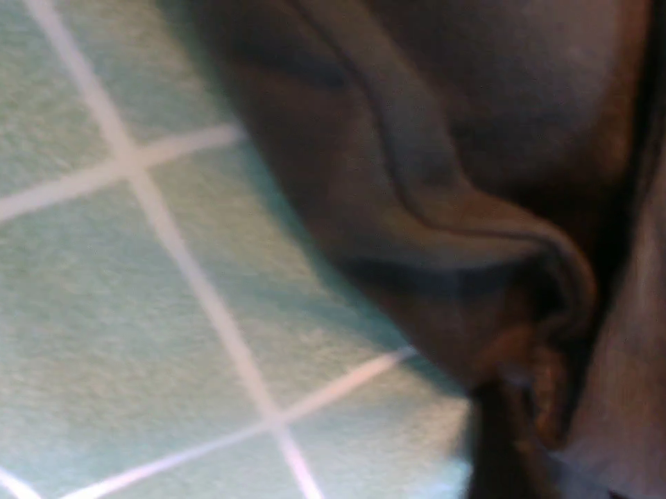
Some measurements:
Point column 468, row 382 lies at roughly 11 cm from the camera.
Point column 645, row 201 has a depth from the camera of 10 cm.
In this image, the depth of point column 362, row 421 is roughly 11 cm.
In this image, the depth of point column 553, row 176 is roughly 10 cm.
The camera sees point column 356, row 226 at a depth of 10 cm.
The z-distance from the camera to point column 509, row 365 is 11 cm.
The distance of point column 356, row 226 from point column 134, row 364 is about 4 cm.
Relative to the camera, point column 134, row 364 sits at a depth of 10 cm.
